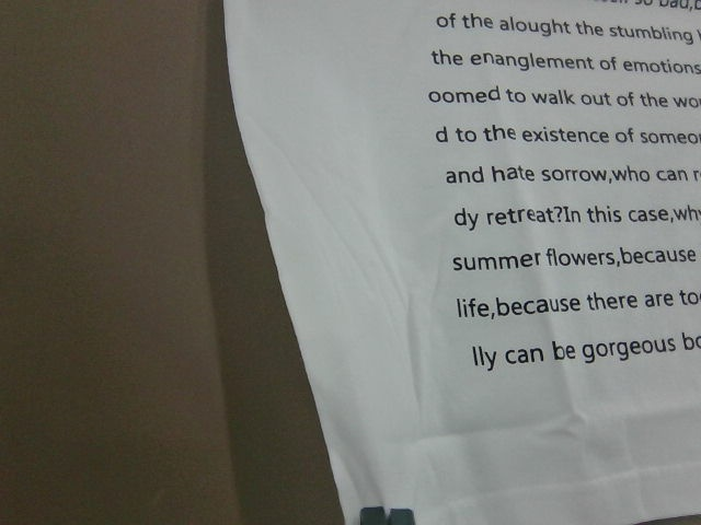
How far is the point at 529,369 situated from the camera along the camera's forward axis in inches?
9.40

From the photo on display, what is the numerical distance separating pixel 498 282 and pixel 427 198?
0.05m

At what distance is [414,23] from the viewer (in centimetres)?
27.4

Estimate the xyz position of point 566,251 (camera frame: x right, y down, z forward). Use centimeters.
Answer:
(10.9, -0.7, 25.6)

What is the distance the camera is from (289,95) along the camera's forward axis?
25.2cm

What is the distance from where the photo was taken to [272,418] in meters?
0.22

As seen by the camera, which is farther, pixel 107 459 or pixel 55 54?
pixel 55 54

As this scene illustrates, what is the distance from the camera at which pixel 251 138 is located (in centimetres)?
24.4

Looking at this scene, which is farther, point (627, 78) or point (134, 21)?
point (627, 78)

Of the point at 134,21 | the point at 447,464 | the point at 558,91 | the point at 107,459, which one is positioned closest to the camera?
the point at 107,459

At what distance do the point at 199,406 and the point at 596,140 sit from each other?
0.793 feet

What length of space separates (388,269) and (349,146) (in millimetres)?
65

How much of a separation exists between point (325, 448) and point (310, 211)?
106 millimetres

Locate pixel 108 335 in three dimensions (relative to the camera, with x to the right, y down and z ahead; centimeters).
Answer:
(-10.2, 2.9, 21.4)

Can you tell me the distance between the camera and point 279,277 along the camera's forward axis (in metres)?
0.23

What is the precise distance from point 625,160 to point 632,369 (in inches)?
4.41

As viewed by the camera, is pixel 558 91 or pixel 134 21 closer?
pixel 134 21

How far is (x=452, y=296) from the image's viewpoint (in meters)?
0.24

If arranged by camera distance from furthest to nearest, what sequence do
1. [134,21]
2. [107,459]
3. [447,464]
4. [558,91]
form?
1. [558,91]
2. [134,21]
3. [447,464]
4. [107,459]

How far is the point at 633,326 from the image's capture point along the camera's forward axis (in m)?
0.25

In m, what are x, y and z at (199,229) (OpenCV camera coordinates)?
(-0.068, -0.016, 0.230)

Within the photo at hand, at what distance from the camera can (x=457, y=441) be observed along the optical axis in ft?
0.74

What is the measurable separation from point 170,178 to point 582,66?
0.23 meters
